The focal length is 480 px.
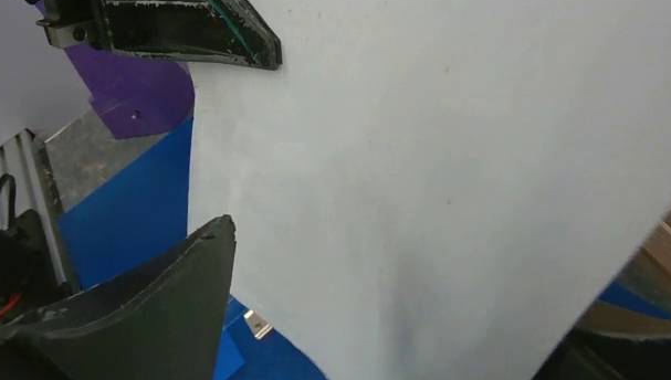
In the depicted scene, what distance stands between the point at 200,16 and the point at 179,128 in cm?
41.3

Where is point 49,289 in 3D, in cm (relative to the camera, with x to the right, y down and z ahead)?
(-29.6, 10.3, 49.3)

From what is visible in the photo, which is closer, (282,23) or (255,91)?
(282,23)

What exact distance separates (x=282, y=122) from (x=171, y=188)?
0.358 m

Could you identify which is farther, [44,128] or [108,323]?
[44,128]

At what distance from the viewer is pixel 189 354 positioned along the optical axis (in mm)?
105

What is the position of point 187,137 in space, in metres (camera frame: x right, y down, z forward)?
(-0.176, -0.063, 0.564)

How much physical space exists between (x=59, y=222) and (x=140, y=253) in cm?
15.6

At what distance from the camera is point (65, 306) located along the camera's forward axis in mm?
81

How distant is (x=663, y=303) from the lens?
1.007 feet

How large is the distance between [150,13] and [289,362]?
0.887 ft

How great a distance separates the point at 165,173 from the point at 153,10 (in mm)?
359

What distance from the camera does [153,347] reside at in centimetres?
8.4

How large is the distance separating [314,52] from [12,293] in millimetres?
483

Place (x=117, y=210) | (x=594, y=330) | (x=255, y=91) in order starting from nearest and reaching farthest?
(x=594, y=330) → (x=255, y=91) → (x=117, y=210)

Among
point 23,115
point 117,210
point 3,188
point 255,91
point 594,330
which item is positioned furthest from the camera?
point 23,115

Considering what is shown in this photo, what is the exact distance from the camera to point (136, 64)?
0.560m

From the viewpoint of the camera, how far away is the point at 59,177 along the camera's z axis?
63.4cm

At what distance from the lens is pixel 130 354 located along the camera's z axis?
0.076 m

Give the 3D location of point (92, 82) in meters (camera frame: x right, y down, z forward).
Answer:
(-0.291, -0.129, 0.562)

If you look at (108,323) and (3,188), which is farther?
(3,188)

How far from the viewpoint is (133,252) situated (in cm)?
48.7

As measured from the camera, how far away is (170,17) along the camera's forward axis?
8.01 inches
